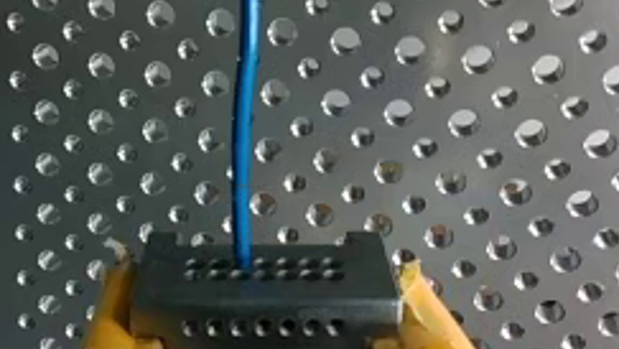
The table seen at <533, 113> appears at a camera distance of 23.9 cm.
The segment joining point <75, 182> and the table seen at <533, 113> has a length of 15.8 cm.
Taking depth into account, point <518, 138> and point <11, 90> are 17.1 cm apart.
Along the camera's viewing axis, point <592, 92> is 23.4 cm out.
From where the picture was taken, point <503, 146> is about 24.4 cm away.
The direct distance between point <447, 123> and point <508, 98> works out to 2.0 cm.
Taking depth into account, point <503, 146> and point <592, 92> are 2.9 cm apart.
